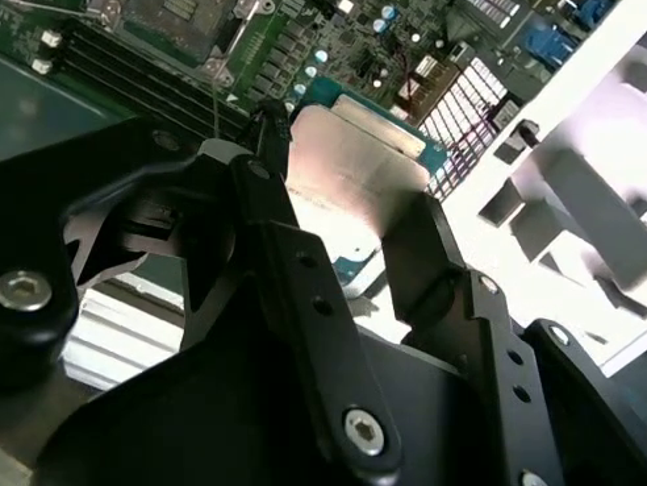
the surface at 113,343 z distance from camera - 0.431 meters
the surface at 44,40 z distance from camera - 0.309 meters
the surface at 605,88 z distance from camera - 0.363 meters
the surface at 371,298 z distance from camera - 0.277 meters
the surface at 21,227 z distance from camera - 0.073 meters
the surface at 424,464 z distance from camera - 0.075 meters
